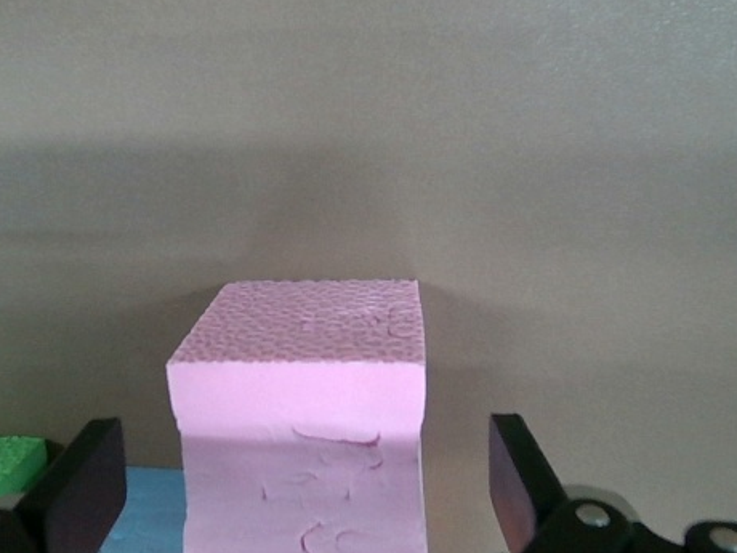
Input: If the pale pink block at (x=305, y=441) drifted to the right in the image and the blue block at (x=138, y=528) didn't move, would the two get closer horizontally?
Output: no
Input: If every pixel's x is replaced by image width minus x, does the blue block at (x=138, y=528) then sit to the right or left of the pale pink block at (x=305, y=441)?
Output: right
Input: Rotating the picture 90 degrees counterclockwise, which would sit farther left, the blue block at (x=138, y=528) or the pale pink block at (x=305, y=441)?
Output: the pale pink block
Input: Once the picture is rotated 180 degrees, which would have the smaller top-origin y pixel value, the pale pink block at (x=305, y=441) or the blue block at (x=138, y=528)?
Output: the blue block
